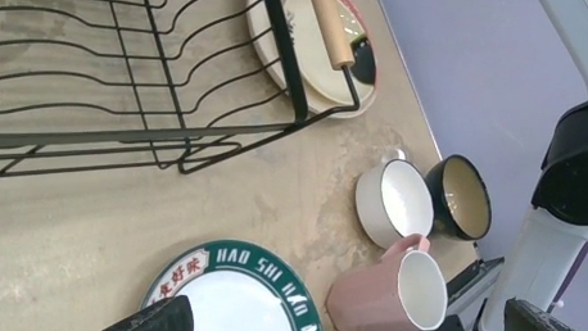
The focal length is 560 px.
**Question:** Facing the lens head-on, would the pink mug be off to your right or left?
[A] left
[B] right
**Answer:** [A]

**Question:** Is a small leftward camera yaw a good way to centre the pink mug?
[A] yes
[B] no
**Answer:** [B]

